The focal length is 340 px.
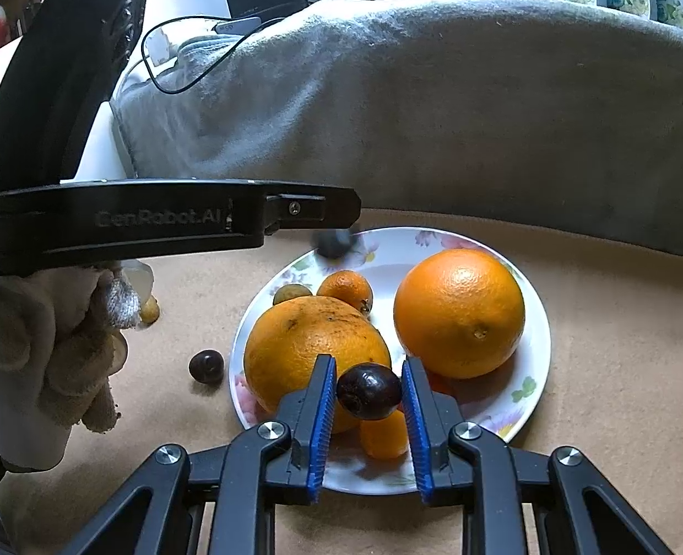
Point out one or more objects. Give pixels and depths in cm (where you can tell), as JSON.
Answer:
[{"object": "floral-rimmed white plate", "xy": [536, 373], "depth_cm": 13.7}, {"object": "grey blanket", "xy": [473, 114], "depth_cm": 19.6}, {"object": "small yellowish fruit", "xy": [149, 311]}, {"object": "dark round fruit", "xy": [206, 366], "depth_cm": 20.5}]

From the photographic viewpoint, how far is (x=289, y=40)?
223 mm

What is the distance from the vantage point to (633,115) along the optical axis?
13.6cm

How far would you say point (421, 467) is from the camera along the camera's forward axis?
2.80 inches

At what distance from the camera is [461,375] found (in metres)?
0.142

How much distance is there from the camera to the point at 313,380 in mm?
104

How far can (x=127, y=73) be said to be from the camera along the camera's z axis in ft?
1.280

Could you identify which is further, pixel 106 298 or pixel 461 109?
pixel 461 109

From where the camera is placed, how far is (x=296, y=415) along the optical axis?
0.088 metres

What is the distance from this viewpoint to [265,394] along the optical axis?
13.9 centimetres

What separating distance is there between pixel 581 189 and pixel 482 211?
0.080 meters

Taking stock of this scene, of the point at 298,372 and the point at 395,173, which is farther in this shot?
the point at 395,173

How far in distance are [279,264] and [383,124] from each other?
144 millimetres

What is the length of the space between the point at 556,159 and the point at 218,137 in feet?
0.995

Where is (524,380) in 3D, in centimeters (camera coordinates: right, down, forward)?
(8.6, 4.9, 13.9)

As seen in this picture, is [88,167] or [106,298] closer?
[106,298]

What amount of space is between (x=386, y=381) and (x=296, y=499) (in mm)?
56

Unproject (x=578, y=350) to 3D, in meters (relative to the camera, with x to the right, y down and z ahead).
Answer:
(0.140, 0.043, 0.163)
